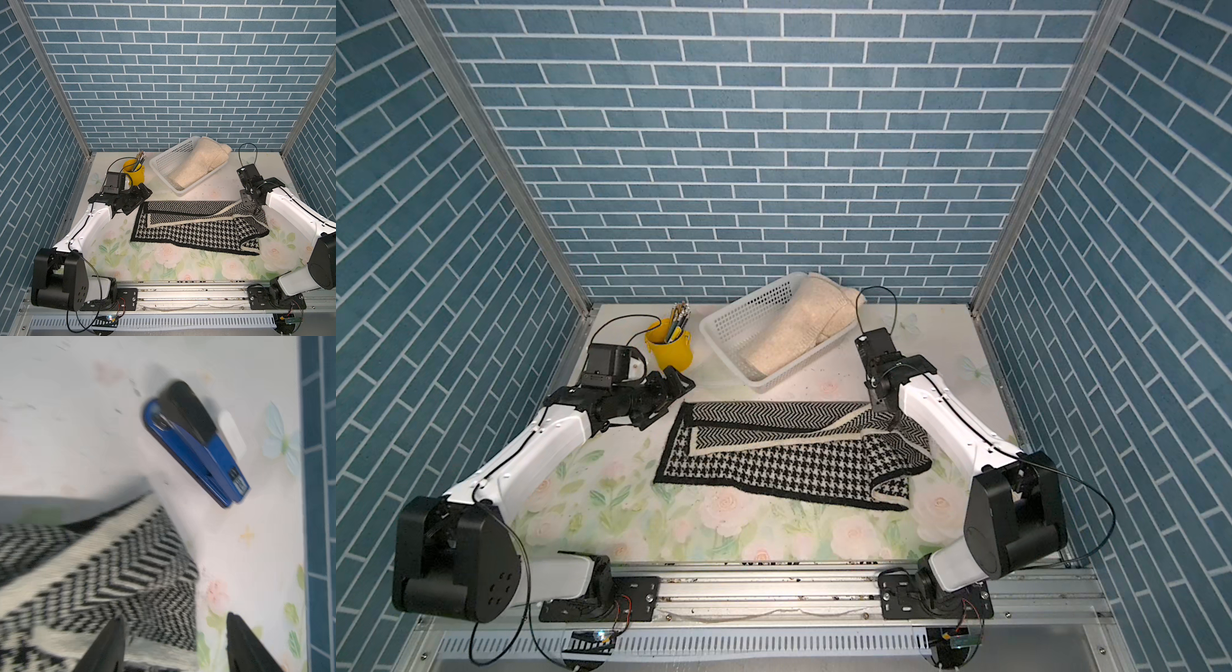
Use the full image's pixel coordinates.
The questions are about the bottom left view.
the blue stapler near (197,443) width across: 2.1 inches
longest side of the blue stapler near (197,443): 5.6 inches
